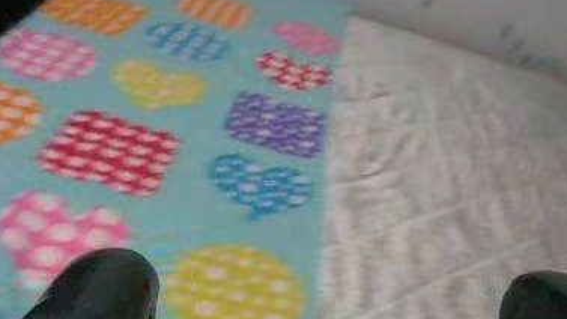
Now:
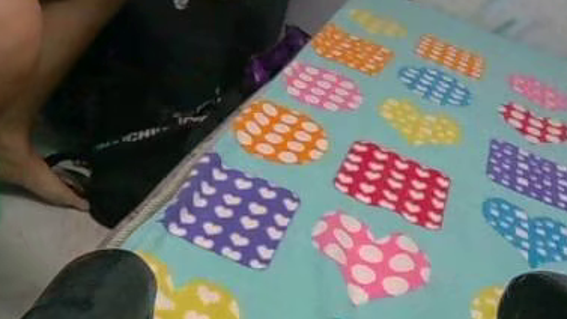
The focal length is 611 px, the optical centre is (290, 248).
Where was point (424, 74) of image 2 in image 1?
[179, 30]
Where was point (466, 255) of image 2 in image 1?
[178, 218]
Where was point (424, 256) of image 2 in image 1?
[125, 227]
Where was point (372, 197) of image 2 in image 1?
[79, 171]
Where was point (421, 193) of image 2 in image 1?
[142, 159]
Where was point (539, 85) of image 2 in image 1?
[309, 30]
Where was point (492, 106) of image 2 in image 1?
[249, 56]
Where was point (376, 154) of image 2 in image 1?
[98, 122]
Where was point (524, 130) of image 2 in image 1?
[280, 78]
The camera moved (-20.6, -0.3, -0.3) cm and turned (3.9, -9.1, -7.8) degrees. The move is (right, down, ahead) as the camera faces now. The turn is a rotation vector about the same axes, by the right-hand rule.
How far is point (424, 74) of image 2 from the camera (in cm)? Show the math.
Match in image 1: (179, 30)
Lens distortion: small
With the camera's turn undone = (179, 30) rotated by (-3.9, 9.1, 7.8) degrees = (305, 72)
Shift in x = 305 - 424 = -119 px
Pixels from centre = 305 - 290 = 15 px
Depth = (focal length × move right - pixels from centre × move ahead) / shift = (611 × (-20.6) - 15 × (-0.3)) / (-119) = (-12586.6 - (-4.5)) / (-119) = -12582.1 / (-119) = 105.7 cm
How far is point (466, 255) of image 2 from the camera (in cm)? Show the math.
Match in image 1: (178, 218)
Lens distortion: small
With the camera's turn undone = (178, 218) rotated by (-3.9, 9.1, 7.8) degrees = (278, 252)
Shift in x = 278 - 466 = -188 px
Pixels from centre = 278 - 290 = -12 px
Depth = (focal length × move right - pixels from centre × move ahead) / shift = (611 × (-20.6) - (-12) × (-0.3)) / (-188) = (-12586.6 - 3.6) / (-188) = -12590.2 / (-188) = 67.0 cm
